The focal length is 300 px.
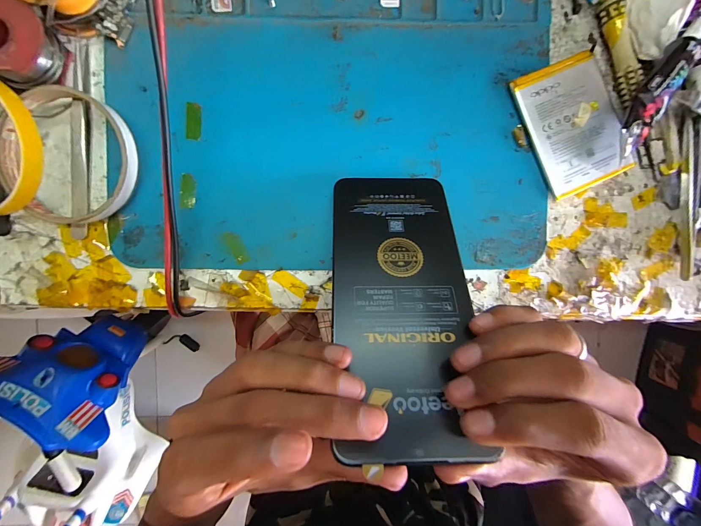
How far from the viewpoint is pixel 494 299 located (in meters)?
0.216

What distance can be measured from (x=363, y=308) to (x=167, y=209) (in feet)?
0.428

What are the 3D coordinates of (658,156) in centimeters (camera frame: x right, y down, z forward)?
(21.2, -7.3, 20.9)

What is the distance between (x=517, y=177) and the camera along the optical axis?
213 mm

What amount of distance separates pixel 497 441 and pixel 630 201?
21.1 centimetres

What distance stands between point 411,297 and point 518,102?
0.519ft

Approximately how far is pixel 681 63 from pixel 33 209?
418 mm

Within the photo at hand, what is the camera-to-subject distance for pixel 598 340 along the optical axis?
3.727ft

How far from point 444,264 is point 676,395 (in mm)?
1331

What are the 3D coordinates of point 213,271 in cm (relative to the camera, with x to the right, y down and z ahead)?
(-9.4, 0.6, 21.0)

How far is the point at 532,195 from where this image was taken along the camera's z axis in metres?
0.213

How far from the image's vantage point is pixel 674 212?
0.714 feet

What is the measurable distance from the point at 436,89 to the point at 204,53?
15.7 centimetres

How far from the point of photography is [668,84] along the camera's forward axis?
19.3cm

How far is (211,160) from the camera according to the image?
8.10 inches

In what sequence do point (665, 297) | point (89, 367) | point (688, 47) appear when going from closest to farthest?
point (688, 47)
point (665, 297)
point (89, 367)

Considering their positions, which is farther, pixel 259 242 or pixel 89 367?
pixel 89 367

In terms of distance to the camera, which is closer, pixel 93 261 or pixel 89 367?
pixel 93 261

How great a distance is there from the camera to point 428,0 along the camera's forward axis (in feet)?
0.672

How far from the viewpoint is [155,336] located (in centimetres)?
105.1

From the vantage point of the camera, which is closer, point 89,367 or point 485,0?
point 485,0

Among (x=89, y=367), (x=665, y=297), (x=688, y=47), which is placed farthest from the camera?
(x=89, y=367)

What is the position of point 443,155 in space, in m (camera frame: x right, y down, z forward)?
(0.065, -0.074, 0.210)
